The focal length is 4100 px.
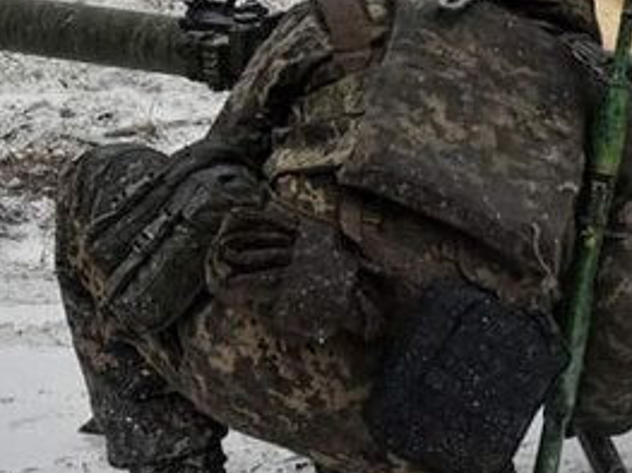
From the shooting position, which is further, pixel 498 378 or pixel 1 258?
pixel 1 258

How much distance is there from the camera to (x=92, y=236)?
23.0 feet

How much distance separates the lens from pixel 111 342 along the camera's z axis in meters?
7.21

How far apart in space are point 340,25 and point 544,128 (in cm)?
40

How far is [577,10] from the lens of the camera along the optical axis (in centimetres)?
715

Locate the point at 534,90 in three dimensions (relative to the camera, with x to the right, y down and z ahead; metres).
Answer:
(0.36, -0.24, 6.77)

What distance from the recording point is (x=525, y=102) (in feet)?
22.1

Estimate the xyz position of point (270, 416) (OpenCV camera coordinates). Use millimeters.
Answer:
(-74, 294, 6697)

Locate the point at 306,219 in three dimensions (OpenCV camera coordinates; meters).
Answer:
(-0.02, -0.03, 6.51)

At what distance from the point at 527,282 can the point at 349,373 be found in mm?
322

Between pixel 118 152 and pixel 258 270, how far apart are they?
70cm

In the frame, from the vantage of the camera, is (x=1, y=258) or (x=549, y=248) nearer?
(x=549, y=248)

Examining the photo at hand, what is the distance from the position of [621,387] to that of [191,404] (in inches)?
30.5

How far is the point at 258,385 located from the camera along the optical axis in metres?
6.66

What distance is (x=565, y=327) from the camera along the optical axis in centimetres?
680

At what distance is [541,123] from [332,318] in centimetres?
58

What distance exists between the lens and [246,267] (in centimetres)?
657

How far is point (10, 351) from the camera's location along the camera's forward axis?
10399mm

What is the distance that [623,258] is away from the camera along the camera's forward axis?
6852 millimetres

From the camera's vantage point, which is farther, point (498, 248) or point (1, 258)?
point (1, 258)

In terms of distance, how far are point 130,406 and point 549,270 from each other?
3.22 ft
